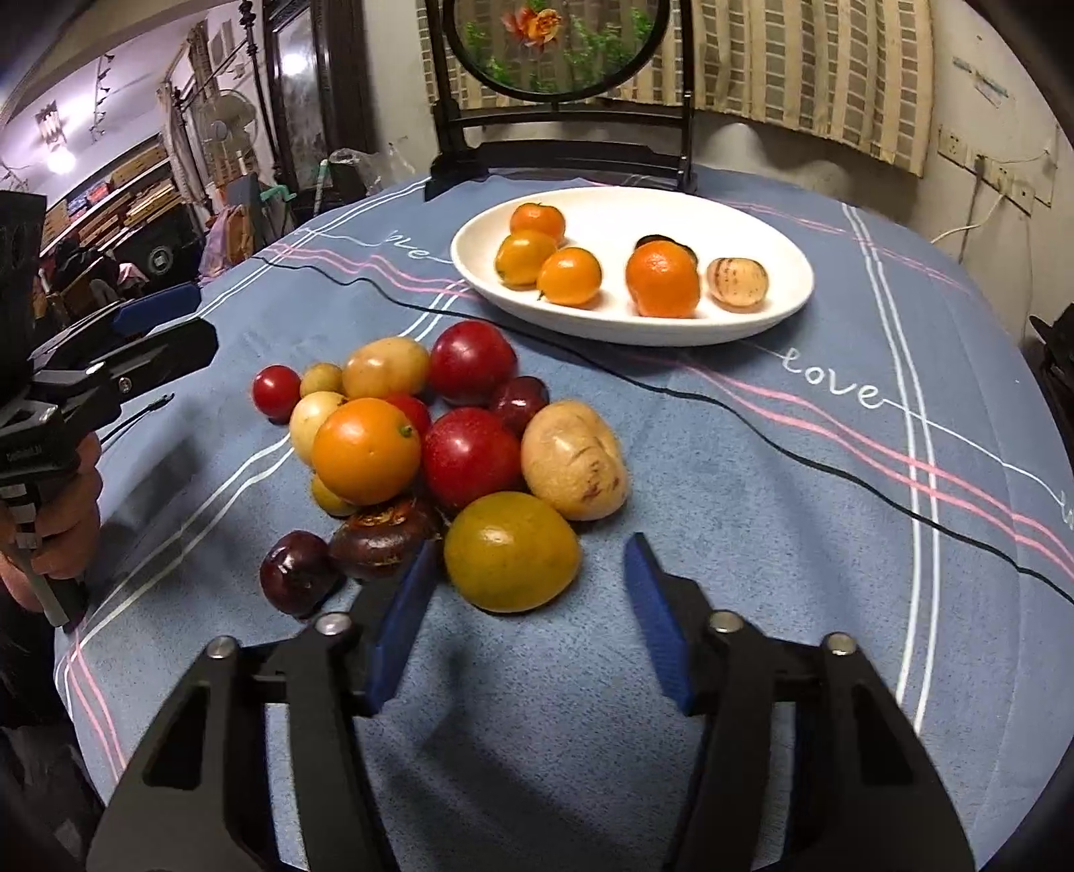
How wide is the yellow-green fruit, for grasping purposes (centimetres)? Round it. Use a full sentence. The physical width of the yellow-green fruit comes out to 4 cm.
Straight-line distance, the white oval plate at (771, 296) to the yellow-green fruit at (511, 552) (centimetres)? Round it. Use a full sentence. The straight-line distance between the white oval plate and the yellow-green fruit is 23 cm.
